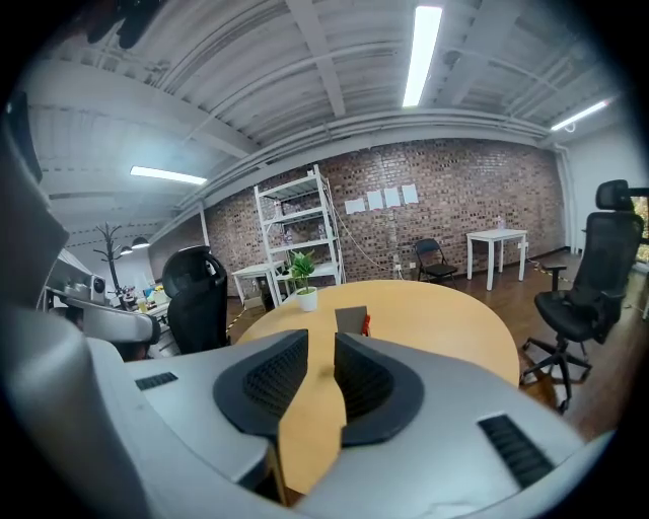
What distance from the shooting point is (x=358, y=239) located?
91.99 inches

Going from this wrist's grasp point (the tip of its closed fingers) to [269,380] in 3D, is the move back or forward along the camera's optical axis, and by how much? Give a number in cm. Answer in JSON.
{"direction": "back", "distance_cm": 4.0}

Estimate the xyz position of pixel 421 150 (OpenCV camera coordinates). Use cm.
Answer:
(149.2, -165.7, 183.0)

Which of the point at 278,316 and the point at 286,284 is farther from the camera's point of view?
the point at 286,284

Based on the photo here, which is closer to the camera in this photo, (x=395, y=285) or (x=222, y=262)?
(x=395, y=285)

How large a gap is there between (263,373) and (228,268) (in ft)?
12.17

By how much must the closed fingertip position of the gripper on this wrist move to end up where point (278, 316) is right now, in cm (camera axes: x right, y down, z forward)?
(-21.6, 23.3, 60.1)

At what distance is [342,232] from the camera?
237.3 centimetres

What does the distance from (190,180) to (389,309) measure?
9.540ft

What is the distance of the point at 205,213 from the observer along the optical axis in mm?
3040

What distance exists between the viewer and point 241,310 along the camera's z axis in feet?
8.23

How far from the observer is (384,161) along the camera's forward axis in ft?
6.59

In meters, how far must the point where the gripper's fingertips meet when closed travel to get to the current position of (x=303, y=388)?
0.34

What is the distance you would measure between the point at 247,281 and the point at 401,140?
12.313 ft

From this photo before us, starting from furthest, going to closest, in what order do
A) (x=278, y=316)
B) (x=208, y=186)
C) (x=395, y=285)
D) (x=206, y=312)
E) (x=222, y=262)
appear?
(x=222, y=262) > (x=208, y=186) > (x=395, y=285) > (x=278, y=316) > (x=206, y=312)

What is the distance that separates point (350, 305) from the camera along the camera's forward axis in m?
0.70

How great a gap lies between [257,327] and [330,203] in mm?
2080

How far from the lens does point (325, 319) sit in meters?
0.62

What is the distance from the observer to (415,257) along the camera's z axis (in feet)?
7.12

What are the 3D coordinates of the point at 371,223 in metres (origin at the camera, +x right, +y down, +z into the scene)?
(0.725, -0.532, 2.244)

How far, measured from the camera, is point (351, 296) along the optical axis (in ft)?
2.60

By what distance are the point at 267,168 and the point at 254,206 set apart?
0.74 m

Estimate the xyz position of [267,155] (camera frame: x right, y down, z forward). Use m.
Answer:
(-0.882, -1.600, 2.042)

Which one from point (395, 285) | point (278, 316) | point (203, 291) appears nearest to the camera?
point (203, 291)

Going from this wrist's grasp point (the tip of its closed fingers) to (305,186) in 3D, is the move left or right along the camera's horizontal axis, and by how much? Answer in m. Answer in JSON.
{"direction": "left", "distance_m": 0.245}

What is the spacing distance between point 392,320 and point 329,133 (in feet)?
7.67

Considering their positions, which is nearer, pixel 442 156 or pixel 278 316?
pixel 278 316
